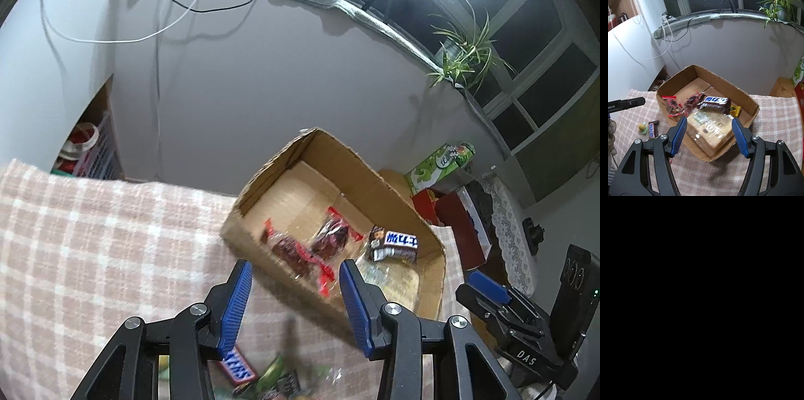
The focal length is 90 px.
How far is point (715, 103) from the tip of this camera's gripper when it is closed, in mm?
81

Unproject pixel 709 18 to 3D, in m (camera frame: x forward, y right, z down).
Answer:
(0.370, 0.014, -0.430)

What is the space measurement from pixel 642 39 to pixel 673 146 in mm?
713

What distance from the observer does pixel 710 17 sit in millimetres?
359

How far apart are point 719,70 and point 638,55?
60.8cm

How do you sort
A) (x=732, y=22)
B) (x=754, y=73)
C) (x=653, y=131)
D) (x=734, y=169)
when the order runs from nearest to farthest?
1. (x=734, y=169)
2. (x=653, y=131)
3. (x=732, y=22)
4. (x=754, y=73)

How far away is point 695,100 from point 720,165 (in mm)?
186

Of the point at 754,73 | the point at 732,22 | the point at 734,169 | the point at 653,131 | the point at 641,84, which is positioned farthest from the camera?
the point at 754,73

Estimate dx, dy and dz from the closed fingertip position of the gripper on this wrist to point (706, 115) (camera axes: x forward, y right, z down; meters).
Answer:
(0.086, -0.005, 0.009)

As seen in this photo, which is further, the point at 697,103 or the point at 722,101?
the point at 697,103

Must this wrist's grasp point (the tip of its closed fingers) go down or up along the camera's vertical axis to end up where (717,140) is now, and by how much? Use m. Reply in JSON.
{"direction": "down", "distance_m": 0.058}

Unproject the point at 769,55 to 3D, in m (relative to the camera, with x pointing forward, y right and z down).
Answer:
(0.462, 0.418, -0.279)

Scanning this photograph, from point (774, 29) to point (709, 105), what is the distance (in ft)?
1.850

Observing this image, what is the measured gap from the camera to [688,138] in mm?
211

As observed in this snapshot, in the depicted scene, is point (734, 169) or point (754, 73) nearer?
point (734, 169)

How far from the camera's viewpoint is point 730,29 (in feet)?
1.338

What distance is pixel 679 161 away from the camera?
0.658 ft

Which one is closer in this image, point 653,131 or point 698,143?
point 698,143

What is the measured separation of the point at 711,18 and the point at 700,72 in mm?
340

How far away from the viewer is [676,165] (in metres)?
0.194

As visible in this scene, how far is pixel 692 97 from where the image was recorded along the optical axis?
26.1cm

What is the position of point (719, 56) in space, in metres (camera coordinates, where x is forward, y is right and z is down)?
(0.586, 0.088, -0.282)

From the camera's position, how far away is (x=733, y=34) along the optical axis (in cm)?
43.0

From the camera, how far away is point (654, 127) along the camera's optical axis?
0.831ft

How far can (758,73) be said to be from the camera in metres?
0.614

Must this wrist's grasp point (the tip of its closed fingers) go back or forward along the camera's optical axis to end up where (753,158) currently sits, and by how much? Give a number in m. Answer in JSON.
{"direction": "back", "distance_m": 0.078}

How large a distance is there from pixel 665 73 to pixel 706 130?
0.784 m
